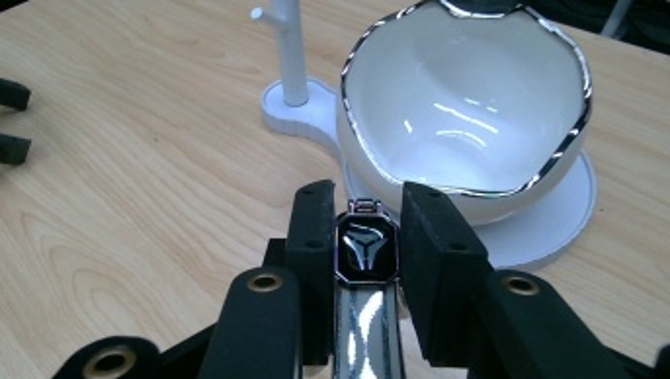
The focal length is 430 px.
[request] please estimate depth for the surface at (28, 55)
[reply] Around 44.0 centimetres.
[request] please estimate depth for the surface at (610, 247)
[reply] Around 26.5 centimetres.
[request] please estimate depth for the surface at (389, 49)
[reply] Around 26.3 centimetres.
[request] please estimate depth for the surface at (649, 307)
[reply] Around 23.9 centimetres.
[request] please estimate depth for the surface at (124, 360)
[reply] Around 5.9 centimetres.
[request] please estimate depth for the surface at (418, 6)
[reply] Around 24.3 centimetres.
